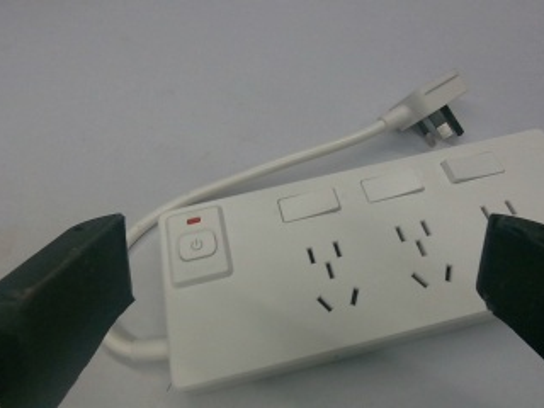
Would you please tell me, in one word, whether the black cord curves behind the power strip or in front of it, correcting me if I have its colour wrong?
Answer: White
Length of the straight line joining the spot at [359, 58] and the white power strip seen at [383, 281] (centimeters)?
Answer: 18.2 centimeters
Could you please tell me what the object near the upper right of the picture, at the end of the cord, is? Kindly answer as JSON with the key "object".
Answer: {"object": "plug"}
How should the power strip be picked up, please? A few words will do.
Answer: Grip its long sides, avoiding the cord.
